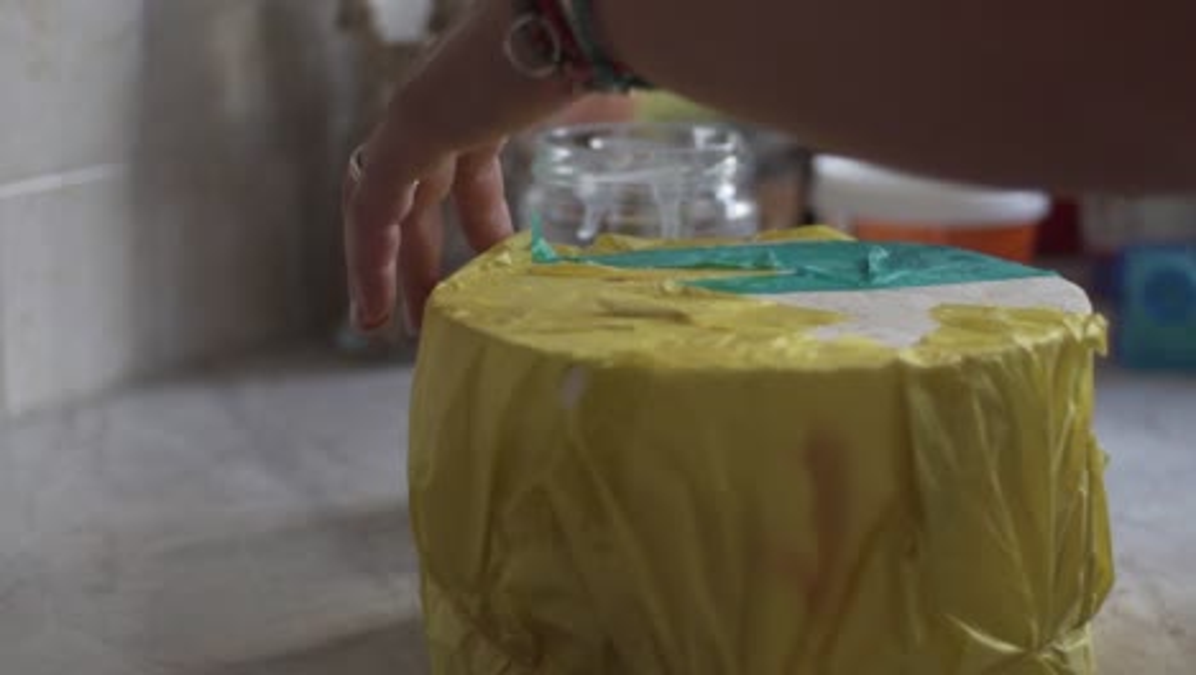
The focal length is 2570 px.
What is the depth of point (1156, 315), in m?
1.39
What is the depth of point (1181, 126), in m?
0.75
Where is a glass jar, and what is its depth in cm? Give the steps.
Position in the image: (640, 182)
Endpoints: (532, 182), (747, 182)
Apparent size = 747 - 532 = 215 px
True size ~ 10.5 cm
Depth = focal length * true size / apparent size = 2570 * 10.5 / 215 = 125.5 cm
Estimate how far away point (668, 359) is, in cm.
86.2
